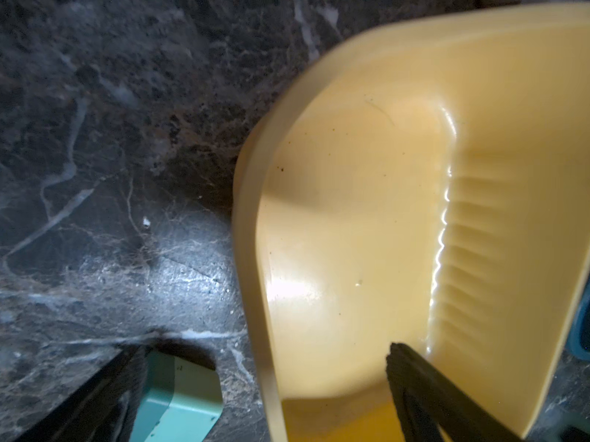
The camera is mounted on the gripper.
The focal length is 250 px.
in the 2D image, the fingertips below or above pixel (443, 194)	below
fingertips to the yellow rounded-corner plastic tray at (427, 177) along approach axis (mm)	86
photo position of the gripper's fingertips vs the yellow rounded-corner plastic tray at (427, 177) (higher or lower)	lower
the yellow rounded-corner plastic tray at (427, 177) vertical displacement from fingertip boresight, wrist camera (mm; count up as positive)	38
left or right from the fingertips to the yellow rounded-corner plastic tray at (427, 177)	right
